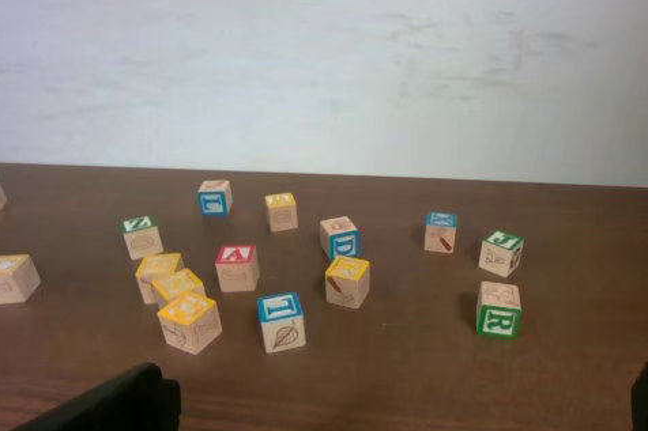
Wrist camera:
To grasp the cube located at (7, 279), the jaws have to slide left.
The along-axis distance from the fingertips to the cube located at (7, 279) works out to 238mm.
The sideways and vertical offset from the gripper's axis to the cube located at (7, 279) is 312mm to the left and 116mm down.
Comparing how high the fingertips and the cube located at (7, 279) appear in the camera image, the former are lower.
